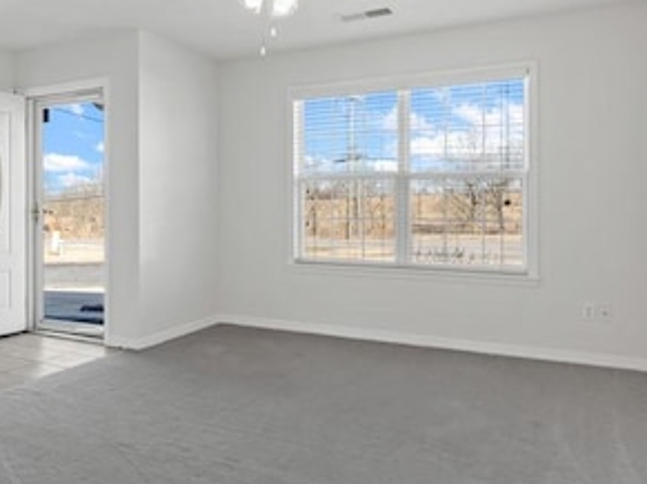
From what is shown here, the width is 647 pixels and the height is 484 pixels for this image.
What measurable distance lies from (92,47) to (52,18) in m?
0.61

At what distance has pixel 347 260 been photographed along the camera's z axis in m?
5.81

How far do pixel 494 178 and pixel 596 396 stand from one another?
1.82m

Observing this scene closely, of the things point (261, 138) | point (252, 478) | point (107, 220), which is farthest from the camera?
point (261, 138)

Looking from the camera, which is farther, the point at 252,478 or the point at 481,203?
the point at 481,203

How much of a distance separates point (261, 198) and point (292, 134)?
68 cm

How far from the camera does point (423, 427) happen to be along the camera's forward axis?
357 centimetres

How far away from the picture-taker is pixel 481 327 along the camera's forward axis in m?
5.40

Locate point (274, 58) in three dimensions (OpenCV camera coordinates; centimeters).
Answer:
(-49, -175, 587)

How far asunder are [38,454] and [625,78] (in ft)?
15.1

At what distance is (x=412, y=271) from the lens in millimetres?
5562

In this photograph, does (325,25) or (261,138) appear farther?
(261,138)

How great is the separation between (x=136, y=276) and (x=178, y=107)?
1.59m

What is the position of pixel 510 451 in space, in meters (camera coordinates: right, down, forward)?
(0.85, 1.00, 3.31)

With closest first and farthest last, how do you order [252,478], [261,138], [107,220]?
[252,478] → [107,220] → [261,138]

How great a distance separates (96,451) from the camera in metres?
2.91

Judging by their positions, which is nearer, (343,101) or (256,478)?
(256,478)

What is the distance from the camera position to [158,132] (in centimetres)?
512

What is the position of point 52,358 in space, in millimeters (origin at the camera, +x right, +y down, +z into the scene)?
(-2099, 905, 4559)

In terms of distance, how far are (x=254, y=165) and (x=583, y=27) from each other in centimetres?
289

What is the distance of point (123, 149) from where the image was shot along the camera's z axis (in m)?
4.90

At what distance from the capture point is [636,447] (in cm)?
346

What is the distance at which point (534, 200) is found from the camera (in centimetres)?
523
